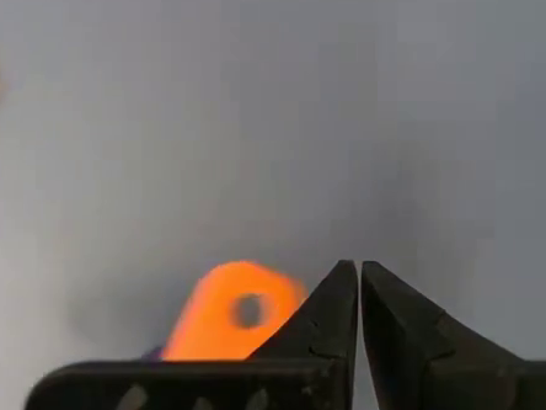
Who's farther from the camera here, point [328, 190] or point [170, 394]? point [328, 190]
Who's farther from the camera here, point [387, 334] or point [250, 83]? point [250, 83]
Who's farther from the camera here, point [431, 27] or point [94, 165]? point [94, 165]
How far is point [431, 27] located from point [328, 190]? 6.0 cm
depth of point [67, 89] 14.3 cm
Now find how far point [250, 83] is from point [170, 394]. 10.9 cm
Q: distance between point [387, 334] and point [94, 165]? 12.3 cm
